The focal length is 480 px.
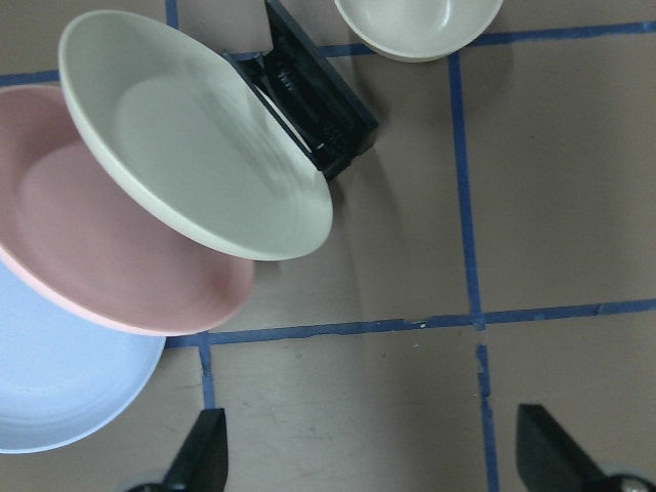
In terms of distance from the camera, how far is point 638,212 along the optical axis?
0.413m

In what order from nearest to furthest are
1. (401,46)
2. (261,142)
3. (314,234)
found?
(314,234), (261,142), (401,46)

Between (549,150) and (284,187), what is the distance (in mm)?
234

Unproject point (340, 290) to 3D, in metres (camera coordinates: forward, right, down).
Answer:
(0.417, 0.009, 0.037)

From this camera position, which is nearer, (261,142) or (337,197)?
(261,142)

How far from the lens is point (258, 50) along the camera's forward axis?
414mm

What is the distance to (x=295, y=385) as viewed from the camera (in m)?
0.419

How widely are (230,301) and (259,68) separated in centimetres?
19.7

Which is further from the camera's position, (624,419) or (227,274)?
(624,419)

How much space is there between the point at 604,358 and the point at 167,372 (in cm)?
38.4

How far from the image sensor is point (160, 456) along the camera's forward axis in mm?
423

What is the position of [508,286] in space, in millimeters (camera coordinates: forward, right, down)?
(415, 156, 34)

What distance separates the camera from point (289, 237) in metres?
0.320

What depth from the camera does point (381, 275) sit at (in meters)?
0.417

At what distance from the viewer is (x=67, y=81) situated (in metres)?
0.249

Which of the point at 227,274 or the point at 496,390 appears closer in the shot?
the point at 227,274

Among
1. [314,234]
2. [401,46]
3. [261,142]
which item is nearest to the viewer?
[314,234]

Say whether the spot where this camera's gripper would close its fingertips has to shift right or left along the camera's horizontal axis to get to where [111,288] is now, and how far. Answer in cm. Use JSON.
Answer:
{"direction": "left", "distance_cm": 14.7}

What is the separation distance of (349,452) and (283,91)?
0.314 m

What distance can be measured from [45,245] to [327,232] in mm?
178

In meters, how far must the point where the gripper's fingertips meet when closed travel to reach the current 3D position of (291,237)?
0.177

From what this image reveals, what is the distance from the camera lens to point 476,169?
414mm

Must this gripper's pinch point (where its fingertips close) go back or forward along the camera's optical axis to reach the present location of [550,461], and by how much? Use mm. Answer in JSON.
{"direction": "back", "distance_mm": 37}

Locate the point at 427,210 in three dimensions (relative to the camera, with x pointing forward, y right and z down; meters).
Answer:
(0.415, 0.085, -0.033)

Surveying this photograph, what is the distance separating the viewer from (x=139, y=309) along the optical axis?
292 millimetres

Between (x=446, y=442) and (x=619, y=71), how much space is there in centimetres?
35.7

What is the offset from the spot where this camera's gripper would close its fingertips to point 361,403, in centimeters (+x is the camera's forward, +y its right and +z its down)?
(25.8, 1.5, 7.9)
